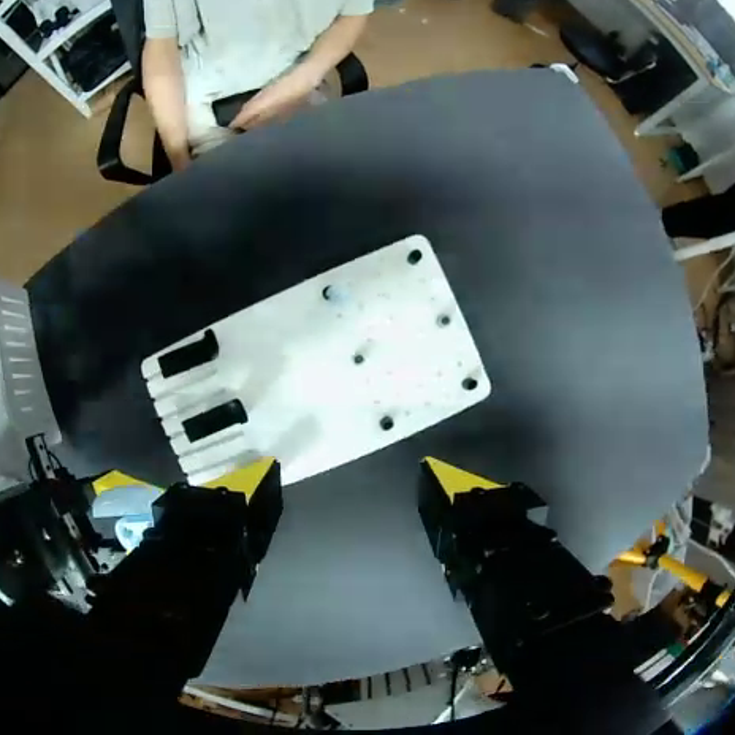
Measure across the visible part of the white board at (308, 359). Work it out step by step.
True size ≈ 15.9 cm
Opposite edges: (279, 293), (352, 460)
Apparent size = √((352 - 279)² + (460 - 293)²) = 182 px
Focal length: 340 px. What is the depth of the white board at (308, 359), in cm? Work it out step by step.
Distance = focal length · true size / apparent size = 340 · 15.9 / 182 = 29.7 cm
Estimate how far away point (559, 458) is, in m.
0.296
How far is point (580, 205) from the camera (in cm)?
30.8
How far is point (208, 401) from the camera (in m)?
0.278
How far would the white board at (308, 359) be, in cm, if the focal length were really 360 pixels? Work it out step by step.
Distance = focal length · true size / apparent size = 360 · 15.9 / 182 = 31.5 cm
